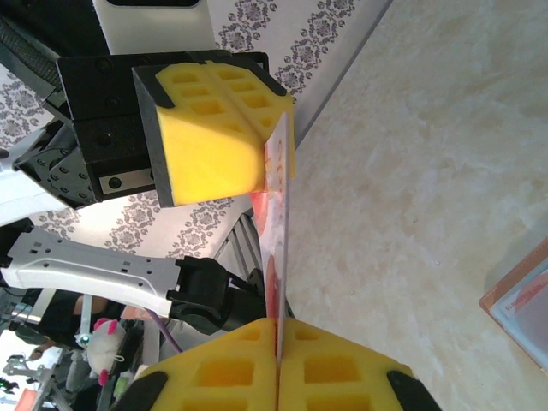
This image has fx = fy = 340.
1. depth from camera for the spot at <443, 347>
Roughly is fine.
About 0.27 meters.
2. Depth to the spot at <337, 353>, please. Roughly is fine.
About 0.07 meters.
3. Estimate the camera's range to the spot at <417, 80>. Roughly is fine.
About 0.46 meters.
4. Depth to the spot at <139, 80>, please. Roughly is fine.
About 0.12 meters.
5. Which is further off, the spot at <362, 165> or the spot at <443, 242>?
The spot at <362, 165>.
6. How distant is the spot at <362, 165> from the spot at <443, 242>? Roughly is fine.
About 0.19 meters.
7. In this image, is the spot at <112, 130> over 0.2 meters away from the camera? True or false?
False.
